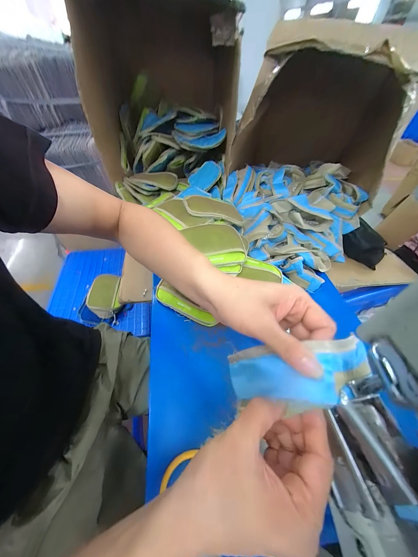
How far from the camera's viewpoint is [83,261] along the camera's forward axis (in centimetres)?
104.7

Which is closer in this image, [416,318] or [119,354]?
[416,318]

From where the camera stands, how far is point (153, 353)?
1.567 feet

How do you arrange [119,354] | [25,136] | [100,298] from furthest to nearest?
[100,298] > [119,354] > [25,136]

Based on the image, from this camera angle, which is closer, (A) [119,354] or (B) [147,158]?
(A) [119,354]

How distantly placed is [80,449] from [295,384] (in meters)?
0.385

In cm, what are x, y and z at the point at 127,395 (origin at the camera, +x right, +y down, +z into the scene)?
(-17.2, 24.8, 41.9)

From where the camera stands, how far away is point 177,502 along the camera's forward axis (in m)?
0.146

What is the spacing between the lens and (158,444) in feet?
1.203

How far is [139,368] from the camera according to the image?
1.484ft

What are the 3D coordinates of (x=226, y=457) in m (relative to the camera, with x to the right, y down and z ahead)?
(0.013, 0.137, 0.149)

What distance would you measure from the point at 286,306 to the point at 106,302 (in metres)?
0.825

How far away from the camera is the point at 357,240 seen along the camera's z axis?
744 millimetres

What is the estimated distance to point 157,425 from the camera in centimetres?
39.1

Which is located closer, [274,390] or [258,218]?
[274,390]

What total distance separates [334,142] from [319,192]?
0.451m

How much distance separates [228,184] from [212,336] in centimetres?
58.5

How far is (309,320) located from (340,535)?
178 mm

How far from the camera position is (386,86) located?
0.693 m

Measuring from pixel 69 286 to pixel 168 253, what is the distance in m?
0.926

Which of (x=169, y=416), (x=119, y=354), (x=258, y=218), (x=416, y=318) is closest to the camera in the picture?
(x=416, y=318)

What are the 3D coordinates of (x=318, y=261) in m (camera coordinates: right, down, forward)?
(0.332, -0.051, 0.593)

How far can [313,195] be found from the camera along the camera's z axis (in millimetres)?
759
